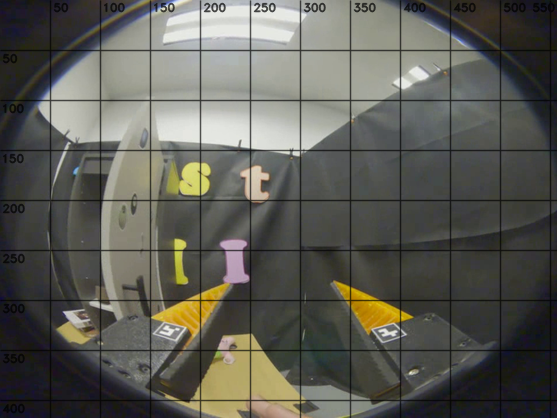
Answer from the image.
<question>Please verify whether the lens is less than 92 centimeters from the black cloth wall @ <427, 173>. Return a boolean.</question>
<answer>true</answer>
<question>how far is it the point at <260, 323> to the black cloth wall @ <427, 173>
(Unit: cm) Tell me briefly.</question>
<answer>About 125.4 centimeters apart.</answer>
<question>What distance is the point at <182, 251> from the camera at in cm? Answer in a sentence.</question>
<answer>It's about 93.8 centimeters away.</answer>
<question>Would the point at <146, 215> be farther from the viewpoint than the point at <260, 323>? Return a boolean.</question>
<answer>false</answer>
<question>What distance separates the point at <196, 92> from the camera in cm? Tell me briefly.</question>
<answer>Somewhere near 145.6 centimeters.</answer>
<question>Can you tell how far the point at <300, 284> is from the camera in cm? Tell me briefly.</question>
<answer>Roughly 110.6 centimeters from the viewpoint.</answer>
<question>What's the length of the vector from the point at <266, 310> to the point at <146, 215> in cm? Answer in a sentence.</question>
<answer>They're about 99.3 centimeters apart.</answer>
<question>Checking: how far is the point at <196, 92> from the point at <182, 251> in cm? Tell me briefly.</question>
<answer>~180.2 centimeters</answer>
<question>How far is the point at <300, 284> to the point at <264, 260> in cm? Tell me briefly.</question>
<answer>Roughly 30.2 centimeters in a straight line.</answer>
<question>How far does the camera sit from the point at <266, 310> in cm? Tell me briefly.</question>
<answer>Approximately 101.0 centimeters.</answer>
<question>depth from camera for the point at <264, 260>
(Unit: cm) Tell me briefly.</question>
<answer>Somewhere near 109.5 centimeters.</answer>
